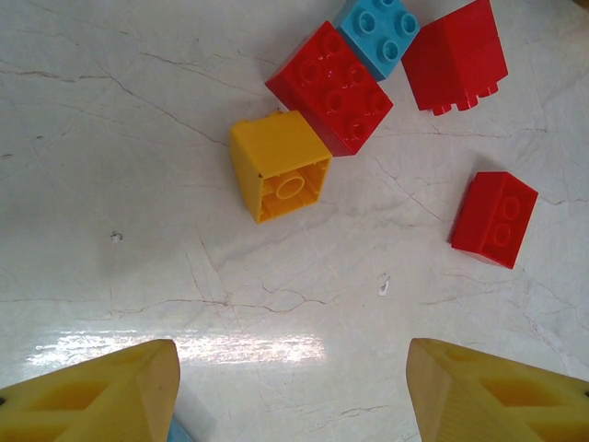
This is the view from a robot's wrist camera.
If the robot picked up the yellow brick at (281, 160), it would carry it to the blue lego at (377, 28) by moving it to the right in the frame.
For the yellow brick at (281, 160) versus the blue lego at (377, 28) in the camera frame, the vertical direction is down.
